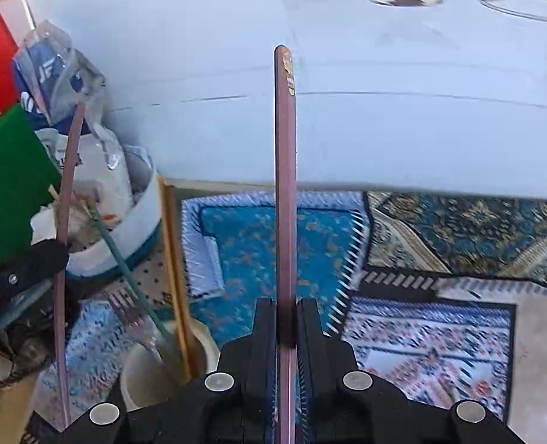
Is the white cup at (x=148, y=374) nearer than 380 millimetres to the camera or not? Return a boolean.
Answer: True
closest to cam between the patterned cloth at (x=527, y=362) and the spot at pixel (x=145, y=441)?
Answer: The spot at pixel (x=145, y=441).
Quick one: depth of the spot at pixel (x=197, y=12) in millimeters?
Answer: 292 millimetres.
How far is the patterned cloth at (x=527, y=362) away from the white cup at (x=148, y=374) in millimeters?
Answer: 344 millimetres.
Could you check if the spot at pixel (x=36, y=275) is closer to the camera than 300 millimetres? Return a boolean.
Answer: True
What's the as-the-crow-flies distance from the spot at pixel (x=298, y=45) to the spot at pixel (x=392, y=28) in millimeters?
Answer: 83 millimetres.
